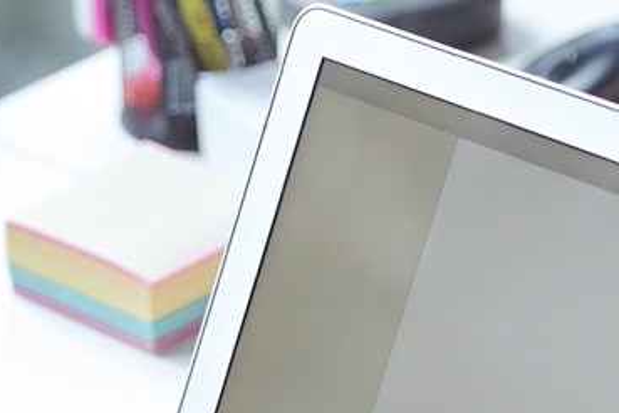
<question>What distance is pixel x=163, y=313 from the camera at?</question>
<answer>1.24 metres or so.</answer>
<question>Guess how far pixel x=596, y=2 is from the lens.</question>
<answer>Approximately 1.51 metres.</answer>
<question>In terms of distance to the camera, which is greater: pixel x=497, y=269 or the stack of sticky notes at x=128, y=247?</question>
<answer>Probably the stack of sticky notes at x=128, y=247.</answer>
